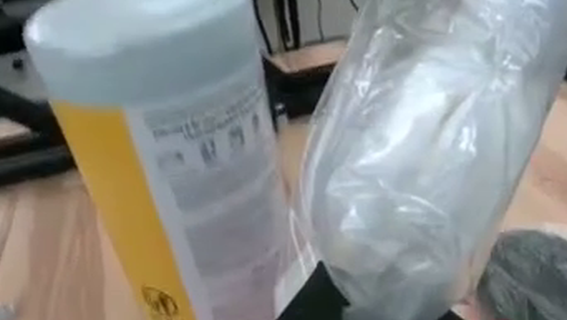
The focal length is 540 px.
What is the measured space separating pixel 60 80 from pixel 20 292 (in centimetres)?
25.1

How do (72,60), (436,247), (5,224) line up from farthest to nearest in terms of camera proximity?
(5,224)
(72,60)
(436,247)

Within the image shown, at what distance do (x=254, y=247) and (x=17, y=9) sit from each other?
28.67 inches

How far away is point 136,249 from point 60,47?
0.11 meters

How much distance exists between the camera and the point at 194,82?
9.22 inches

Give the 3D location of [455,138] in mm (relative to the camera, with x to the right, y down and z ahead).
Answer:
(28, -3, 86)

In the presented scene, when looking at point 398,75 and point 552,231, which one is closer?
point 398,75

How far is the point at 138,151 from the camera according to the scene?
0.810ft

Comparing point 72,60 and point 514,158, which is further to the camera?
point 72,60

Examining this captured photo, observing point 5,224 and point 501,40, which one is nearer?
point 501,40

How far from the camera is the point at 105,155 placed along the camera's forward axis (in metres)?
0.25

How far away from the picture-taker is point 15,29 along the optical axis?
81.9cm

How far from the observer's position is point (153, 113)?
23.6 centimetres

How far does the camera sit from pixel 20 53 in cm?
84.8

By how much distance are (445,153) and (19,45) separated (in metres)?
0.88

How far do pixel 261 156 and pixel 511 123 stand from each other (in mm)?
195

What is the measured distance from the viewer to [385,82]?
0.10 m

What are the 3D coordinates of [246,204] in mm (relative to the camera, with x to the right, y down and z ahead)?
(-19, 23, 278)

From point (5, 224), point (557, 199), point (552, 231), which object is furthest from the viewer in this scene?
point (5, 224)

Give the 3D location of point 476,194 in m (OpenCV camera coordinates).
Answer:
(0.030, 0.005, 0.082)

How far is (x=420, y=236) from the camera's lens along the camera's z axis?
78 millimetres

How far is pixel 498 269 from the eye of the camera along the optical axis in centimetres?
35.2

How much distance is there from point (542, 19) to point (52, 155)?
54.1 cm
